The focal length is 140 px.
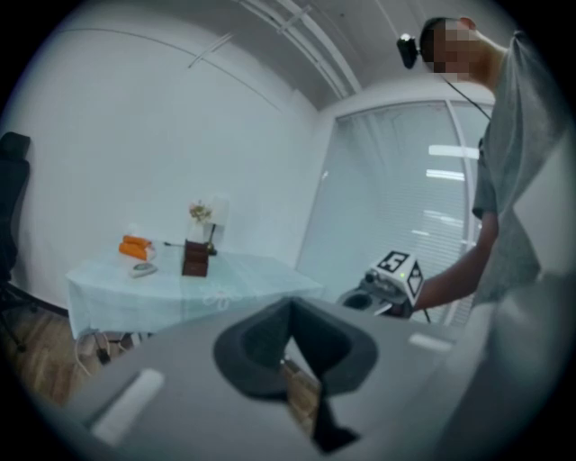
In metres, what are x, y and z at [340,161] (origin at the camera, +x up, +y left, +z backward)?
(0.592, -0.439, -1.041)

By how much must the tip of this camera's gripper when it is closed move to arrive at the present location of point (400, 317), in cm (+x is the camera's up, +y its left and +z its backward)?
(-8.6, -17.2, -4.9)

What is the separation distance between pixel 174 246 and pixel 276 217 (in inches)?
32.93

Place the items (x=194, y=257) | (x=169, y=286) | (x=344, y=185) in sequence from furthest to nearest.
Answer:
(x=344, y=185) → (x=194, y=257) → (x=169, y=286)

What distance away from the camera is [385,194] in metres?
0.76

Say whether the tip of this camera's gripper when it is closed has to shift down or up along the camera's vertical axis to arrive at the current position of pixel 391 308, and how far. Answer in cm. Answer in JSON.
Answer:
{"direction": "down", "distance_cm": 6.5}

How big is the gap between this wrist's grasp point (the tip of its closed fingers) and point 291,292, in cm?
62.8

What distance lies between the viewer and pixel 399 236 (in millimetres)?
670

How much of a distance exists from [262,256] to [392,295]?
111.1 cm

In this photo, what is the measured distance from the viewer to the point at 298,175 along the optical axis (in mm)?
1308

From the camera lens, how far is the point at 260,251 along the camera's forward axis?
1.18m

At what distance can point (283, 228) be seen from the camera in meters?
1.29

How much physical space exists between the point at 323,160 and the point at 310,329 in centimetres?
133.1

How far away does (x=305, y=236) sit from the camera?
1129mm

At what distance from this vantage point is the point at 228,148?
2.808 ft

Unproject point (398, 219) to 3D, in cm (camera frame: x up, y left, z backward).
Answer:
(7.1, -65.9, -68.9)

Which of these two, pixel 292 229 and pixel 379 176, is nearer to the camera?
pixel 379 176

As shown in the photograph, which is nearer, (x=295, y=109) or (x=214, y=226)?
(x=214, y=226)

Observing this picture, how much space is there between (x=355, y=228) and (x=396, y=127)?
0.90 m

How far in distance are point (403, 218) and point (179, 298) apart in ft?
3.65

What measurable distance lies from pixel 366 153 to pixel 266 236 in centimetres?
108.2

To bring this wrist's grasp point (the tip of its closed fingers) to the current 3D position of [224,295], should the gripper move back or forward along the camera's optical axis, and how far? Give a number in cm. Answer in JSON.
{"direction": "forward", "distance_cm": 32.7}

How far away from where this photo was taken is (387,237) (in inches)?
28.14

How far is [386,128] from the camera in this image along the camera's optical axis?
0.79m

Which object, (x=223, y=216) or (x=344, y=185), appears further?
(x=344, y=185)

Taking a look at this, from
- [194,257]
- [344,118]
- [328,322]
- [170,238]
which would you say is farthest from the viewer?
[344,118]

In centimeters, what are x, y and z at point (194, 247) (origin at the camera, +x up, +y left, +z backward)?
(-7.3, 42.2, -53.6)
